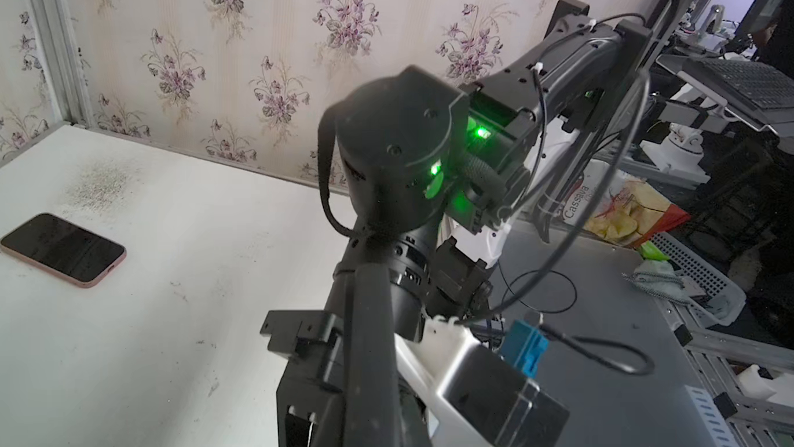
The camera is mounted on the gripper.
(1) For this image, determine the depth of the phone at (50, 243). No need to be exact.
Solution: Around 56 centimetres
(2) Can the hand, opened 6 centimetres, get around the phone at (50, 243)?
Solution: No
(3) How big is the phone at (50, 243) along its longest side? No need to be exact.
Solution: Around 16 centimetres
